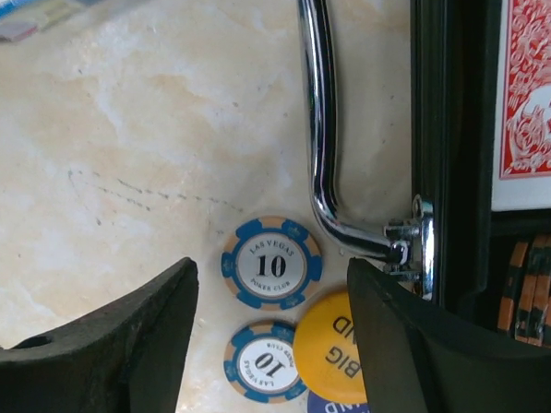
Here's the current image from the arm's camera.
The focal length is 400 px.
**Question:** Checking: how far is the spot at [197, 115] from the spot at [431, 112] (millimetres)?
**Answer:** That's roughly 81 millimetres.

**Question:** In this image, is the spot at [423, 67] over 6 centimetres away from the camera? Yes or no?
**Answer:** yes

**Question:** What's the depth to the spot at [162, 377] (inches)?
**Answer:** The camera is 4.1 inches from the spot at [162, 377].

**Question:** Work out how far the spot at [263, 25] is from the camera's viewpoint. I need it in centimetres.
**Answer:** 13.7 centimetres.

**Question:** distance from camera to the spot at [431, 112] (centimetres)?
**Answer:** That's 11.3 centimetres.

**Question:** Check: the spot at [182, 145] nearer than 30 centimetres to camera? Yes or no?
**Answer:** yes

